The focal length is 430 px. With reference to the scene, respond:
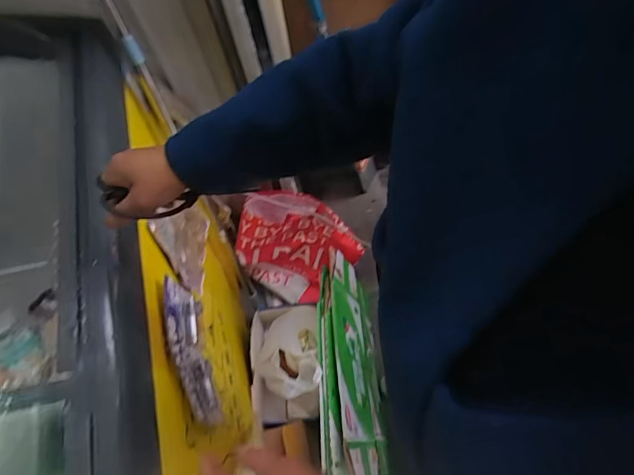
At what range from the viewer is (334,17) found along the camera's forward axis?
117.1 centimetres

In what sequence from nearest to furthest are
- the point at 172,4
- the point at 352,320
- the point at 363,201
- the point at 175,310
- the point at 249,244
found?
the point at 175,310, the point at 172,4, the point at 352,320, the point at 249,244, the point at 363,201

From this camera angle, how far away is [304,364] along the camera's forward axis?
93.4 cm

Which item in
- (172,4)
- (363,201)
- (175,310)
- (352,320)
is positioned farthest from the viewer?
(363,201)

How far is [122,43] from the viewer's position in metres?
0.759

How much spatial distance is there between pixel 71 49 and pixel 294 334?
0.715 meters

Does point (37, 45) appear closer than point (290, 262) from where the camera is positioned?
Yes

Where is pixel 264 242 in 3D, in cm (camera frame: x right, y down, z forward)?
(-14.2, 1.5, 118.8)

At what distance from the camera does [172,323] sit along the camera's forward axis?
2.070 feet

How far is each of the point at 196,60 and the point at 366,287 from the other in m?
0.798

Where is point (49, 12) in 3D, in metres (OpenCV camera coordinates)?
(-0.426, -0.359, 0.713)

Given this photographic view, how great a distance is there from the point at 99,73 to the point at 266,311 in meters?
0.627

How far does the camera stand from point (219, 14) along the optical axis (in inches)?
32.13

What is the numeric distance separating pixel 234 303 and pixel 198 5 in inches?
27.37

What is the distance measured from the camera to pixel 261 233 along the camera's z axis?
1150 millimetres

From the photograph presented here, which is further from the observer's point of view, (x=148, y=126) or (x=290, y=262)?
(x=290, y=262)

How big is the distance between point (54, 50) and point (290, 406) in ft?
2.865

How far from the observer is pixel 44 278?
826mm

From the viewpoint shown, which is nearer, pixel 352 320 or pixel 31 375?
pixel 31 375

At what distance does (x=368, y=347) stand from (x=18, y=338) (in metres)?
0.799

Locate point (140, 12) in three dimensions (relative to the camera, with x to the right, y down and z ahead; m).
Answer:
(-0.292, -0.373, 0.731)

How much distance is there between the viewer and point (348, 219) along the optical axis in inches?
59.05

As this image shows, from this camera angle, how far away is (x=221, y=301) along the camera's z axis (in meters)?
1.117
